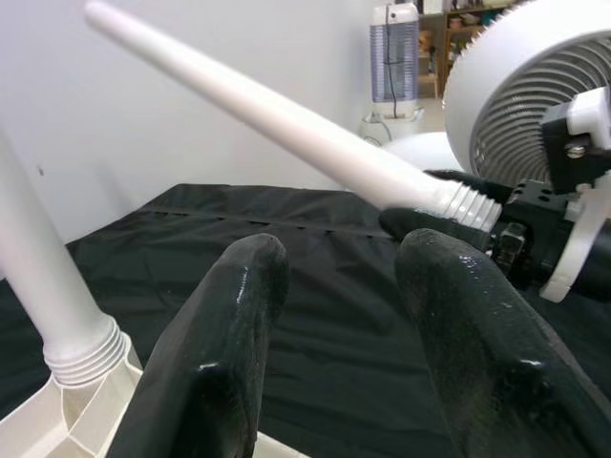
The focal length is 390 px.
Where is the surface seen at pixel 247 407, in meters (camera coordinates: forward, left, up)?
(0.061, 0.009, -0.029)

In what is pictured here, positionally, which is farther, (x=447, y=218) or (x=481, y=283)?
(x=447, y=218)

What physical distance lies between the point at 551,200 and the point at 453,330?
0.663 feet

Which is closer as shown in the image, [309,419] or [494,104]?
[309,419]

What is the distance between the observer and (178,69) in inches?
13.65

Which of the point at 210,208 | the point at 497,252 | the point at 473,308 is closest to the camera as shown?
the point at 473,308

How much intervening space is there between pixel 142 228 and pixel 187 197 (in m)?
0.110

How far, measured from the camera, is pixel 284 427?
0.882 feet

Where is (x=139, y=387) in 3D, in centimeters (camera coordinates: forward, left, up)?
(5.9, 2.6, -2.5)

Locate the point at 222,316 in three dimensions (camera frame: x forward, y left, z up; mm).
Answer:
(62, 14, -15)

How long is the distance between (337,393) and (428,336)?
230mm

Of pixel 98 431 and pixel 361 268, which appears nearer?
pixel 98 431

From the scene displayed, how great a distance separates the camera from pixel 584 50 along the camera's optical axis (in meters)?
0.386

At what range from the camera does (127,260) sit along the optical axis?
0.484m

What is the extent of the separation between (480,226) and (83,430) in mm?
290

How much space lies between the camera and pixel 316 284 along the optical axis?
1.329 feet

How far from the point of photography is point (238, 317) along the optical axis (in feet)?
0.206

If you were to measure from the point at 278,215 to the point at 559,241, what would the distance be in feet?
1.284

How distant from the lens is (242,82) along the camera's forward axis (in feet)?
1.066

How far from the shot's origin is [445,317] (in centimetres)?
7.3

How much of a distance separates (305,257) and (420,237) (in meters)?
0.369

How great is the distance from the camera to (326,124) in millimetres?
291

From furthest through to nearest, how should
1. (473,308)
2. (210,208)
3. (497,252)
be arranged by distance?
(210,208), (497,252), (473,308)
